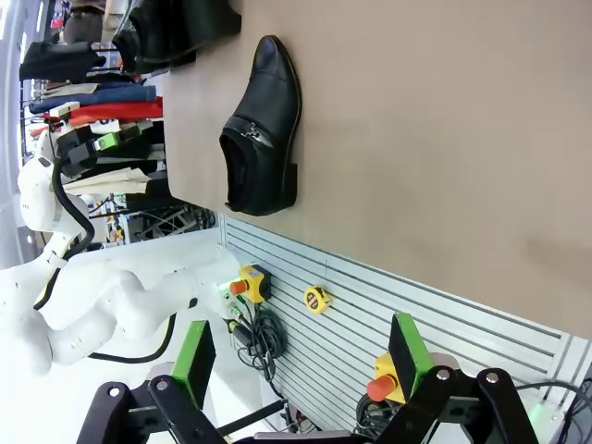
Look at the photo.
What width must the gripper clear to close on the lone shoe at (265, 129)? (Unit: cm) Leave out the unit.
10.3
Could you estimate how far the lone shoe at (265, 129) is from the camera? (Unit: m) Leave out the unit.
0.448
